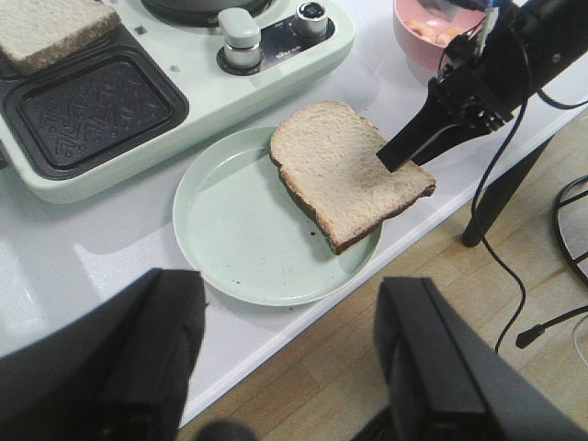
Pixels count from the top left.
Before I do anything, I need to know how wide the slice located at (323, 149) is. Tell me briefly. About 0.10m.
